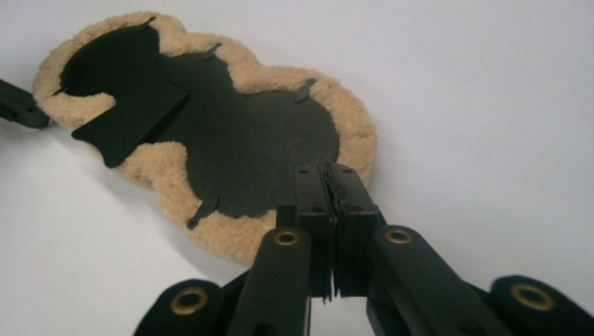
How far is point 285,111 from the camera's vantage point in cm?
18.8

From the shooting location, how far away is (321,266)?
0.263 ft

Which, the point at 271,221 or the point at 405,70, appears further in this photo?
the point at 405,70

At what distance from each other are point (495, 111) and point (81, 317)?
0.278 metres

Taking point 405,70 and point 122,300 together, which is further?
point 405,70

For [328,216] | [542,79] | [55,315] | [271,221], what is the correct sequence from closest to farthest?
[328,216], [271,221], [55,315], [542,79]

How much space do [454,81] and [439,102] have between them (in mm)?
23

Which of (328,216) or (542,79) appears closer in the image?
(328,216)

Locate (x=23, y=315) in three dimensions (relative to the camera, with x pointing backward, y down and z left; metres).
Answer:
(-0.174, 0.084, 0.156)

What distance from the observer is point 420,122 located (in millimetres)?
200

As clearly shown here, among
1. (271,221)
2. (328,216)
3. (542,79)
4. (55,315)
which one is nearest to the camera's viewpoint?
(328,216)

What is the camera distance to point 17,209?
8.46 inches

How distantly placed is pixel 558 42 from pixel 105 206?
0.341 meters

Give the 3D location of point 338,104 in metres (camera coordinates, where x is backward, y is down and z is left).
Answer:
(-0.180, -0.038, -0.025)

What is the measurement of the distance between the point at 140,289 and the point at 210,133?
98 millimetres

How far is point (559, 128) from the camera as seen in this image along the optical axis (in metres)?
0.184

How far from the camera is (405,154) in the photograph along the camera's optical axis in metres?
0.190

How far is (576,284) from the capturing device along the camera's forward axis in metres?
0.141

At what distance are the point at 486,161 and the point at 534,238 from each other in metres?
0.048

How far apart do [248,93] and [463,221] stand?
0.149 m

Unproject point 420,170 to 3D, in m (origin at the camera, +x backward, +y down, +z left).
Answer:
(-0.182, 0.001, -0.075)

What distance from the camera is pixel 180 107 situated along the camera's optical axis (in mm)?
205

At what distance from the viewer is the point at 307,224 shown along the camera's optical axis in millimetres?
79
